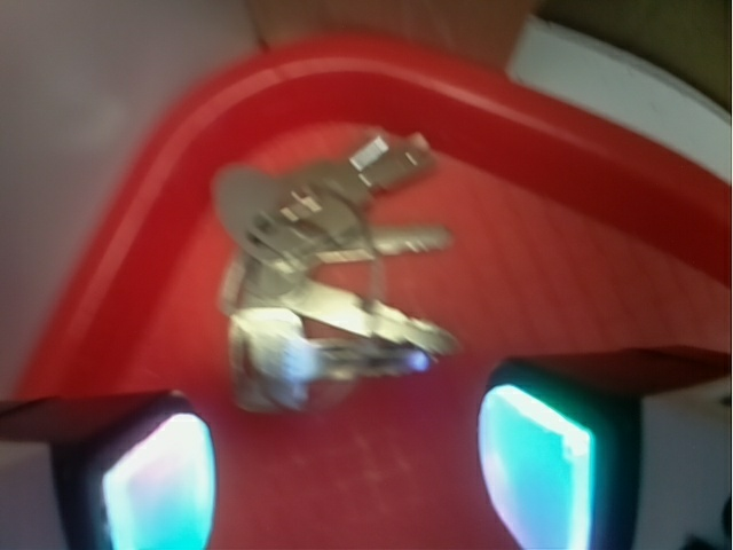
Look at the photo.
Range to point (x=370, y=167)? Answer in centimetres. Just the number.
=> 10.0
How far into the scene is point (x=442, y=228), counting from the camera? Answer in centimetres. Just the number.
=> 9.9
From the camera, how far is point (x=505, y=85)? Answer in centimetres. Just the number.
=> 8.8
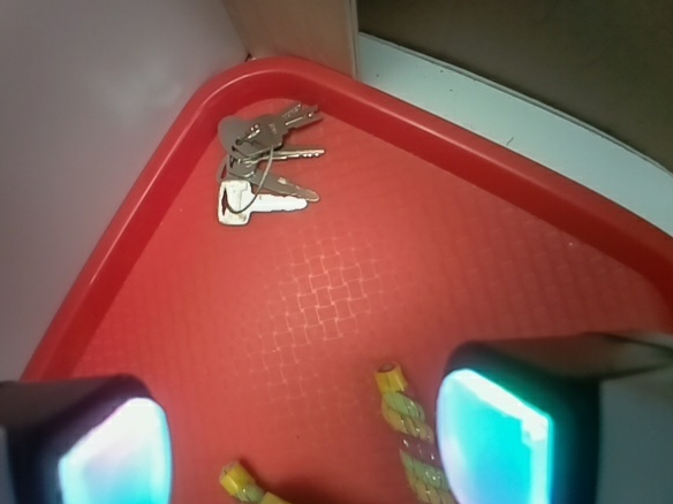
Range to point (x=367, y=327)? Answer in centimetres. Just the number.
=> 19.3
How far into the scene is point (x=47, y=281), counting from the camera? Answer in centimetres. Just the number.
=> 19.1
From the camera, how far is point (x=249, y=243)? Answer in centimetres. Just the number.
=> 20.8
